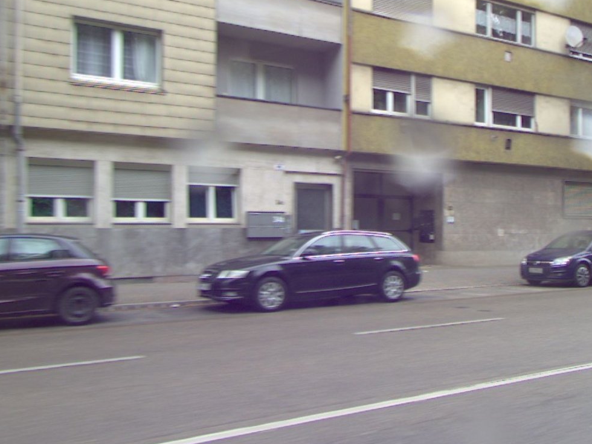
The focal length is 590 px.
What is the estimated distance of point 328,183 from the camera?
1739 cm

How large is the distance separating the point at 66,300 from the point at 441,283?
901cm

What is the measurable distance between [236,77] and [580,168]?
14045mm

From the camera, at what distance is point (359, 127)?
57.3 ft

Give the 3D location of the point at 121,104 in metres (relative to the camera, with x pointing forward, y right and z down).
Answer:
(14.12, -4.08, -2.64)

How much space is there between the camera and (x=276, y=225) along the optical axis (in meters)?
16.3

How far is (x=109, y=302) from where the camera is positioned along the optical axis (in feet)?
36.0

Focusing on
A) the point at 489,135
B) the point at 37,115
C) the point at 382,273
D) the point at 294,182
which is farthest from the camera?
the point at 489,135

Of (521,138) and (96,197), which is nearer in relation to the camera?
(96,197)

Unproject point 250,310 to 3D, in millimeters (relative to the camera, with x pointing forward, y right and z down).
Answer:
(9553, -712, 1357)

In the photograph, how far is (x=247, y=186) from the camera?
16.0m

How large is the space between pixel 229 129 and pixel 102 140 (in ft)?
10.3

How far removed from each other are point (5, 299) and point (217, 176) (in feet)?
24.5

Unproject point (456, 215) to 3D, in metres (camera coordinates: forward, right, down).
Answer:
(19.72, 5.41, -0.21)

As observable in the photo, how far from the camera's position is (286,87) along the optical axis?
1784cm

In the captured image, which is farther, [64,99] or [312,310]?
[64,99]

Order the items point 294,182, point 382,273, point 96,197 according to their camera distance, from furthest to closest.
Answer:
point 294,182 > point 96,197 > point 382,273

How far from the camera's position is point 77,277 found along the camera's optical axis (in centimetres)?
955

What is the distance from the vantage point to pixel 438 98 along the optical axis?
62.0ft

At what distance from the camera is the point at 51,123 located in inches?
539

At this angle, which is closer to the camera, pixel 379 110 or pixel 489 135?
pixel 379 110

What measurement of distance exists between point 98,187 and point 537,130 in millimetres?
15170

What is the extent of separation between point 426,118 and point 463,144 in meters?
1.75
